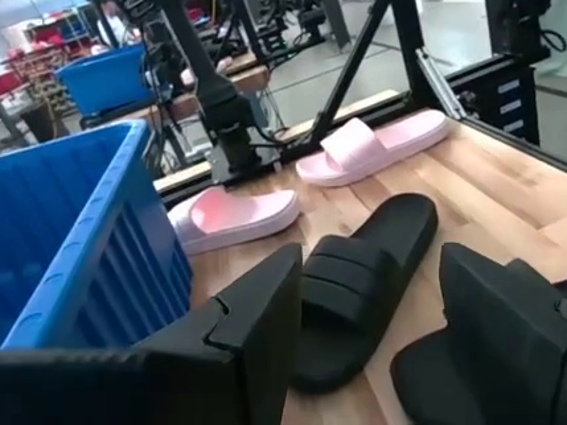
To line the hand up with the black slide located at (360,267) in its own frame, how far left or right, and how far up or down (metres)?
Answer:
Move 0.006 metres right and 0.139 metres down.
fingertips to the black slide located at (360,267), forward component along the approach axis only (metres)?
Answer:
0.241 metres in the pointing direction.
